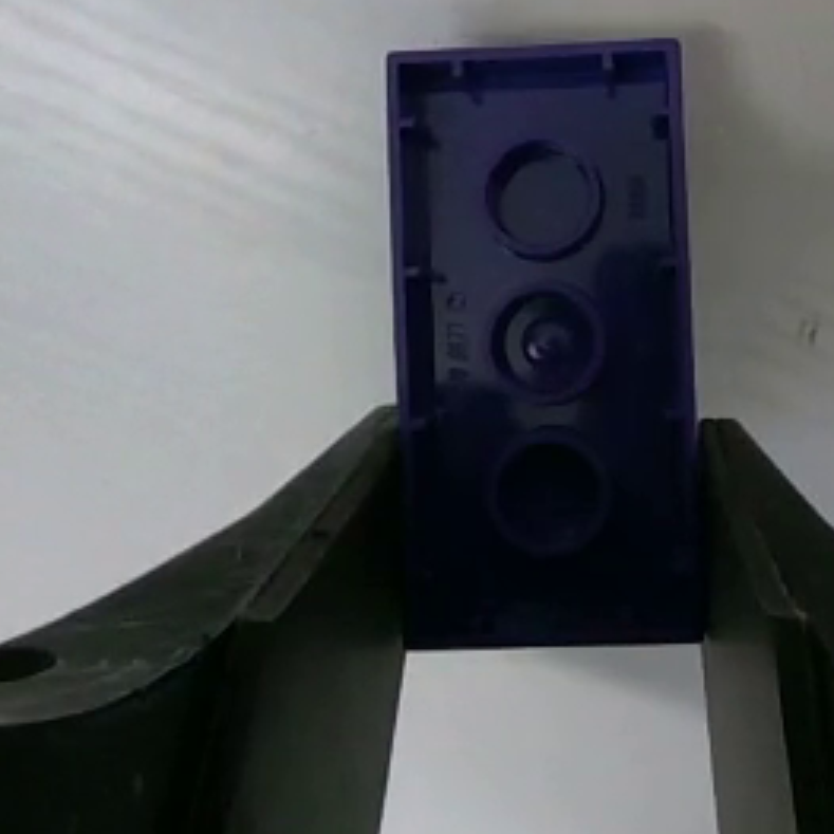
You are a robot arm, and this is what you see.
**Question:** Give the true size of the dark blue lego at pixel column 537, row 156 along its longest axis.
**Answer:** 6.2 cm

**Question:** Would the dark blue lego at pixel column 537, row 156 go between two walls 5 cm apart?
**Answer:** yes

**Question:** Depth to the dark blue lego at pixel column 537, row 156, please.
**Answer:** 13.3 cm

